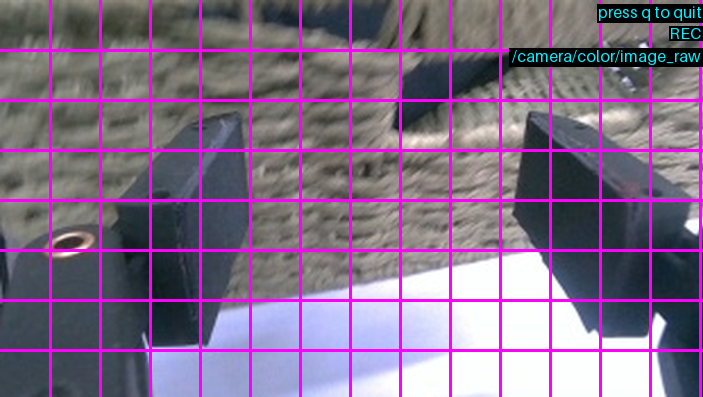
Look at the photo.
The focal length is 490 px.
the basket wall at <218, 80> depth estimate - 0.096 meters.
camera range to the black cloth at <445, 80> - 0.211 meters.
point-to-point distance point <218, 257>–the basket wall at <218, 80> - 0.034 meters.
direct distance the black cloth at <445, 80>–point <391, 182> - 0.092 meters.
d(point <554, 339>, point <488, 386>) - 0.032 meters.
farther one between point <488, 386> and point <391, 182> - Point <488, 386>.
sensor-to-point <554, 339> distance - 0.176 meters.
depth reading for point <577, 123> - 0.102 meters.
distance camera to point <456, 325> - 0.175 meters.
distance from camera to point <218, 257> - 0.089 meters.
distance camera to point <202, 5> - 0.083 meters.
